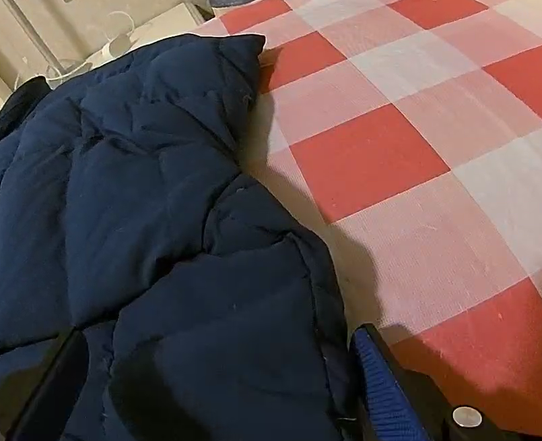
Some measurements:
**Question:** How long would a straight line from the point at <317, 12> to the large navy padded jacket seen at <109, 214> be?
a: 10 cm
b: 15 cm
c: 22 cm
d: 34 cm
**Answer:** c

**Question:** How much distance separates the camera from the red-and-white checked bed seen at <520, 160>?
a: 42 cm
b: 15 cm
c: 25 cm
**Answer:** b

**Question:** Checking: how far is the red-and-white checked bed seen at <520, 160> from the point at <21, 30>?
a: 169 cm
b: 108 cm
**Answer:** b

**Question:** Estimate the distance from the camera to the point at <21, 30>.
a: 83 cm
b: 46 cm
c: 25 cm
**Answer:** a

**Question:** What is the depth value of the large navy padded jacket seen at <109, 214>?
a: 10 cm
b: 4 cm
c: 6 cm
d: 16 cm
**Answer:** d

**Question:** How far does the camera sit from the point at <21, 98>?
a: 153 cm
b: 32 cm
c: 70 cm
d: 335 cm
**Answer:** b

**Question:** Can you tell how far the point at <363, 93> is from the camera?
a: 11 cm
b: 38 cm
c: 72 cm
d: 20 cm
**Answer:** d

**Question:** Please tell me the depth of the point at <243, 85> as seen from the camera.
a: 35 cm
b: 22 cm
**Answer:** b

